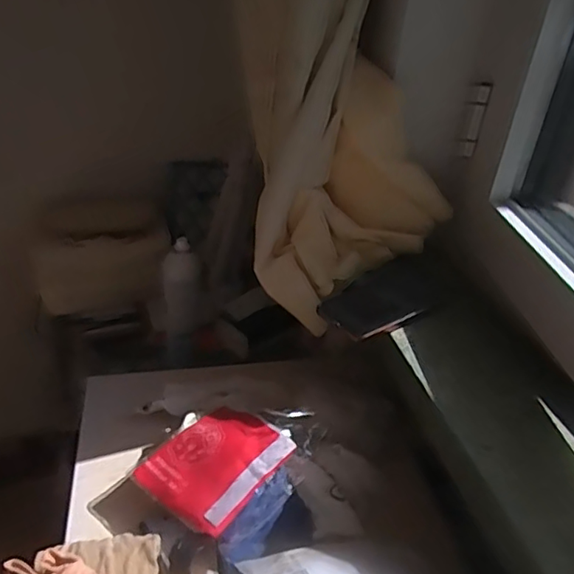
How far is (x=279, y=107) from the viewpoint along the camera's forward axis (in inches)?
24.83

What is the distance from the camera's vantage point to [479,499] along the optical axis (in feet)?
1.50

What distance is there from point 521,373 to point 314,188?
0.31 meters

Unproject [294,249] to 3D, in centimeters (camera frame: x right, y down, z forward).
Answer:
(0.9, -4.7, 69.7)

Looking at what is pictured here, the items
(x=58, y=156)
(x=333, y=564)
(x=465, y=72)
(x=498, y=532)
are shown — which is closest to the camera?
(x=498, y=532)

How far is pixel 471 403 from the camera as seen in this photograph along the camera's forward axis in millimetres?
545

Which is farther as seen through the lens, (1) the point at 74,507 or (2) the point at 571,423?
(1) the point at 74,507

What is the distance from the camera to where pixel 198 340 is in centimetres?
96.6

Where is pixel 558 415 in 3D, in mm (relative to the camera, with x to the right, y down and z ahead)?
(260, 123, 538)

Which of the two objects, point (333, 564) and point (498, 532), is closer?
point (498, 532)

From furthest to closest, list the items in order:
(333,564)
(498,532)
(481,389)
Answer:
1. (481,389)
2. (333,564)
3. (498,532)

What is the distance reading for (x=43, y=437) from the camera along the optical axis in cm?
140.7

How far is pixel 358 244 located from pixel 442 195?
0.413 feet

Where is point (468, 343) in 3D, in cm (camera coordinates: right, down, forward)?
(19.8, 6.2, 61.5)

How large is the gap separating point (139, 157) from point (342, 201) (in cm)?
52.3

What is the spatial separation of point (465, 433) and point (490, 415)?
40 millimetres

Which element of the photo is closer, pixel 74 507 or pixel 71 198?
pixel 74 507

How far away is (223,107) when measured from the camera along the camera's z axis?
1.03 metres

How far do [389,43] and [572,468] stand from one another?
1.578 ft

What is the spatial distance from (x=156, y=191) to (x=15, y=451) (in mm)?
787

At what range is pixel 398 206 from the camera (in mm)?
709

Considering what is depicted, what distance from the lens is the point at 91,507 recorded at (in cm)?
59.5

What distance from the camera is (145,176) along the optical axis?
3.575ft
